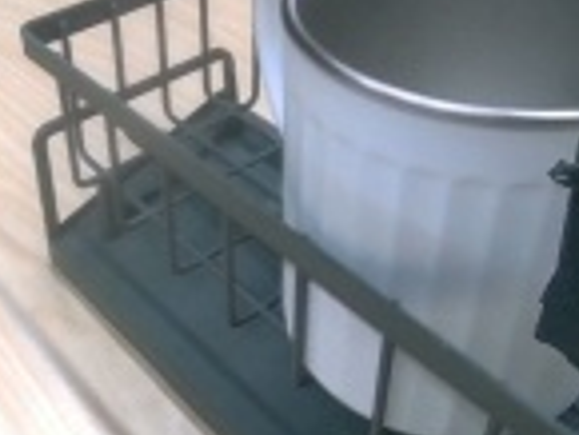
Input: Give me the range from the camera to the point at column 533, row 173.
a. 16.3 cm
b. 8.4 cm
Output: a
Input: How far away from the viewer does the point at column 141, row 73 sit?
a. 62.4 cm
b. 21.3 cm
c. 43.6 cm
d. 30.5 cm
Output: c
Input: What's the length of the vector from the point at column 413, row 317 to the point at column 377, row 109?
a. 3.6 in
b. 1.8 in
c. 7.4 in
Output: b
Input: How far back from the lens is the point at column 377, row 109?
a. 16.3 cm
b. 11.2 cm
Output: a
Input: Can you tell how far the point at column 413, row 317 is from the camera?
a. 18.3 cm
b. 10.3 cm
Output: a
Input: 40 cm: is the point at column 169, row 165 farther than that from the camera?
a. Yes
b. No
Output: b
